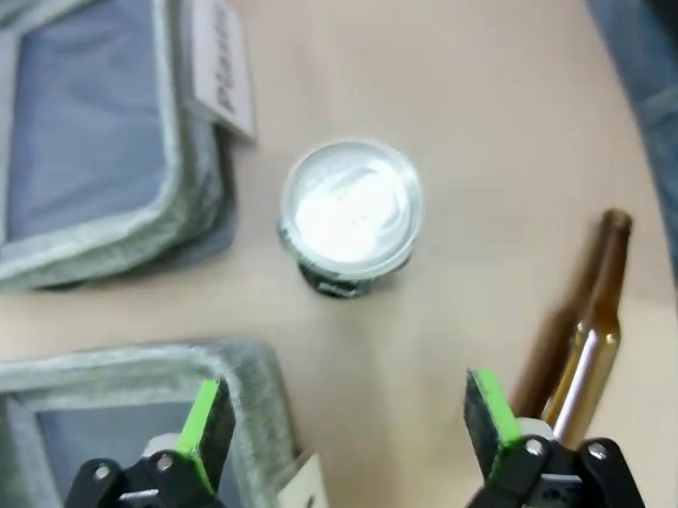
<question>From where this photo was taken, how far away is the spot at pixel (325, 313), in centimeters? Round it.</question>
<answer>28 cm</answer>
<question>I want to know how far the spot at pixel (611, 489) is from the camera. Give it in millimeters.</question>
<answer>68 mm</answer>
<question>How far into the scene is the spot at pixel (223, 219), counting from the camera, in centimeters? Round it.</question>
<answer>29 cm</answer>
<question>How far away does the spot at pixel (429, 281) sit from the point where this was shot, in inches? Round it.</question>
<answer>11 in</answer>
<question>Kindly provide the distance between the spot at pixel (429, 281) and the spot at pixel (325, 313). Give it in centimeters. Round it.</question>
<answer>7 cm</answer>
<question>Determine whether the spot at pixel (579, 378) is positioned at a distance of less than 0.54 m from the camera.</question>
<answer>yes</answer>
